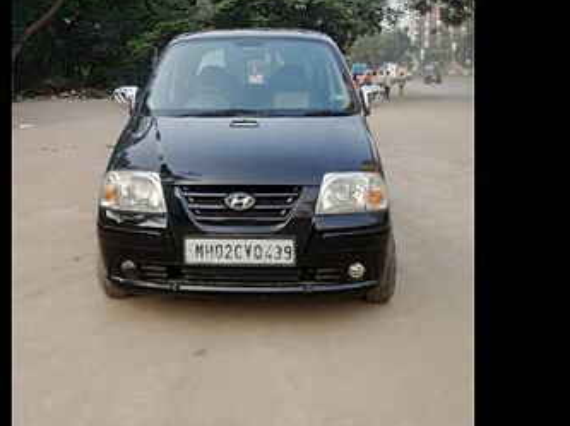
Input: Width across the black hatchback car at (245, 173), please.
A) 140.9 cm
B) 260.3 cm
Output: A)
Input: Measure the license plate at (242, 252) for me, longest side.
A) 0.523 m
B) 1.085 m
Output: A)
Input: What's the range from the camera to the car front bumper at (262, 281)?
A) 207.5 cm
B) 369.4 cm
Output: B)
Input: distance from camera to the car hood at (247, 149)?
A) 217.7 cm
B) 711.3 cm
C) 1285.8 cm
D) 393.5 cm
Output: D)
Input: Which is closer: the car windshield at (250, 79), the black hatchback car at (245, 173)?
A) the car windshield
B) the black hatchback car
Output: B)
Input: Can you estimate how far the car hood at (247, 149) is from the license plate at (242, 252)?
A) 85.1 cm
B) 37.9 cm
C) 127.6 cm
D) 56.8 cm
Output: D)
